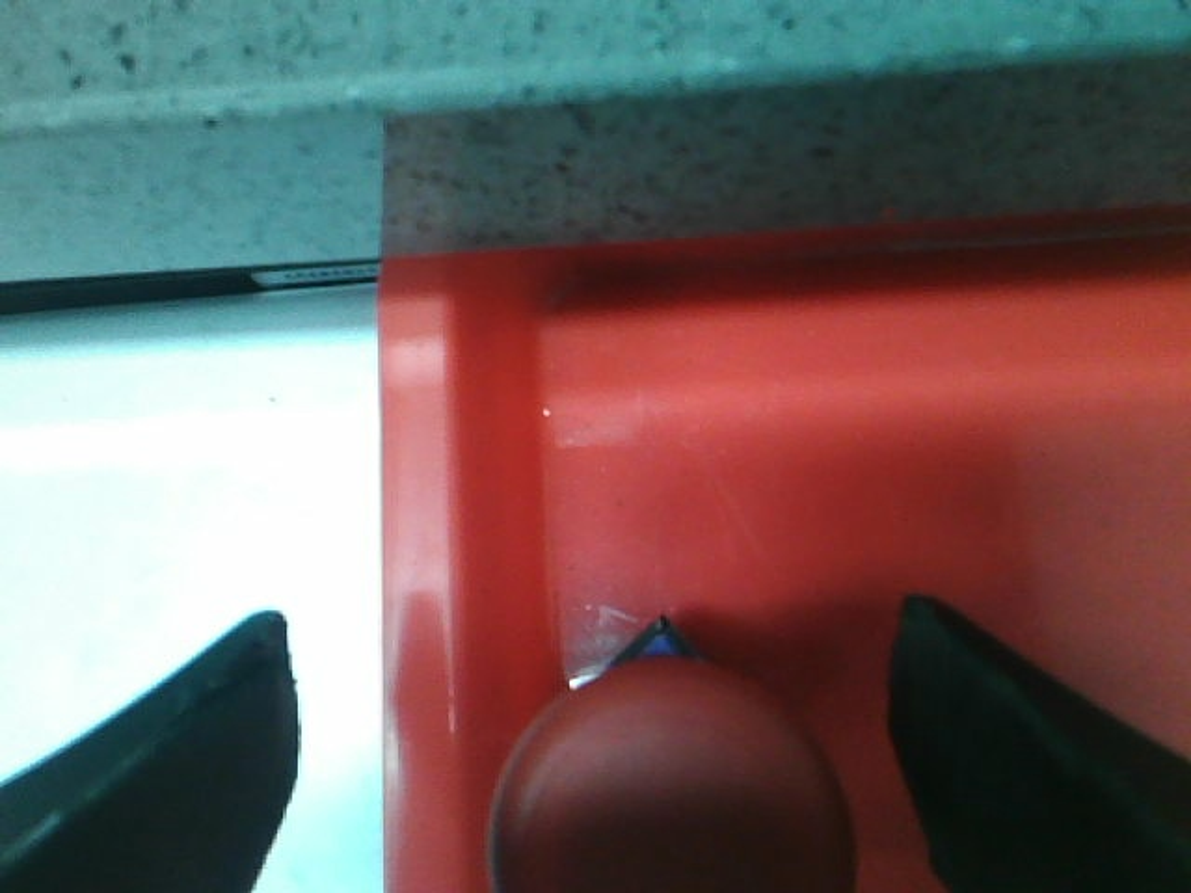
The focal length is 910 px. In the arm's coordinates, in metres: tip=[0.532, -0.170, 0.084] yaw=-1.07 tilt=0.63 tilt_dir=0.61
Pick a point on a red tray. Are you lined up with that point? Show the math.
Red tray: pixel (750, 438)
Where the gripper would land if lowered straight down: (612, 676)
Gap right in the picture ≈ 0.024 m
Gap up in the picture ≈ 0.045 m
Picture right, in the arm's axes = (cos(yaw), sin(yaw)) = (cos(-1.07), sin(-1.07)) = (0.480, -0.877)
Picture up, in the arm's axes = (-sin(yaw), cos(yaw)) = (0.877, 0.480)
Move = gap right × picture right + gap up × picture up = 0.024 × (0.480, -0.877) + 0.045 × (0.877, 0.480) = (0.051, 0.001) m
Goal = tip + move = (0.532, -0.170) + (0.051, 0.001) = (0.583, -0.169) m
Distance to move = √(0.051² + 0.001²) = 0.051 m
Lined up (within 0.02 m)? 0.051 ≥ 0.02, so no
